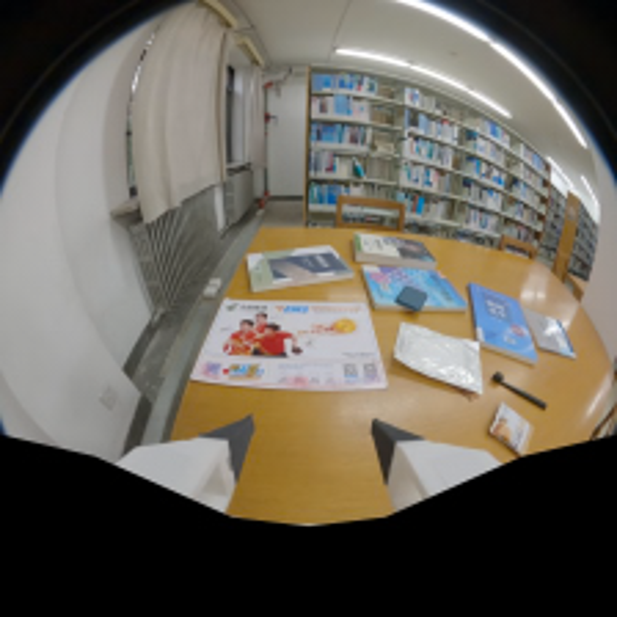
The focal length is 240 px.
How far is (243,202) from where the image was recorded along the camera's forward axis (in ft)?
10.921

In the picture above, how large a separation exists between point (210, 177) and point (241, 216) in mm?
1536

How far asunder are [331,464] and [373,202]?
3.869 ft

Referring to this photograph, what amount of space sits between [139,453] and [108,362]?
1.067 metres

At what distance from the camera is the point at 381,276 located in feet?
1.965

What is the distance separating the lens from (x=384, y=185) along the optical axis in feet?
7.610

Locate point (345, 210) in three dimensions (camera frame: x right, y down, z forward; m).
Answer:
(0.386, -1.040, 2.346)

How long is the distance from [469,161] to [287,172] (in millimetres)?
3184

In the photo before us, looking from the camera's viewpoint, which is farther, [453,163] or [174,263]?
[453,163]

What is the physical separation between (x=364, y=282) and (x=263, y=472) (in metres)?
0.486

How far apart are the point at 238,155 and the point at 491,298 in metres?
4.093

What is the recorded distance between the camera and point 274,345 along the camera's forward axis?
42.1cm

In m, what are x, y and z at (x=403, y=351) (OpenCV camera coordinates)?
(0.170, 0.074, 0.405)

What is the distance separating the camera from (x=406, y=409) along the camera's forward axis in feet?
1.048

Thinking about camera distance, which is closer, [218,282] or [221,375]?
[221,375]

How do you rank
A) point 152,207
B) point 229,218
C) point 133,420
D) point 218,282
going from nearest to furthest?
point 133,420 < point 152,207 < point 218,282 < point 229,218

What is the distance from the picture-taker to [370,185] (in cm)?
233.2

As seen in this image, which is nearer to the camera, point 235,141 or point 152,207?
point 152,207

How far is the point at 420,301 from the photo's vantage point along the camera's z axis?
0.509 m

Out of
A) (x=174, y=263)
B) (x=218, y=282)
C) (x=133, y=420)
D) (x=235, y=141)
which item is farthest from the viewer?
(x=235, y=141)

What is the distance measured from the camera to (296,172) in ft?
12.966

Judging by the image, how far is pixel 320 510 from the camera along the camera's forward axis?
0.205 meters

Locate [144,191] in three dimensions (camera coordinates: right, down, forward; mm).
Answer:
(-859, -624, 919)
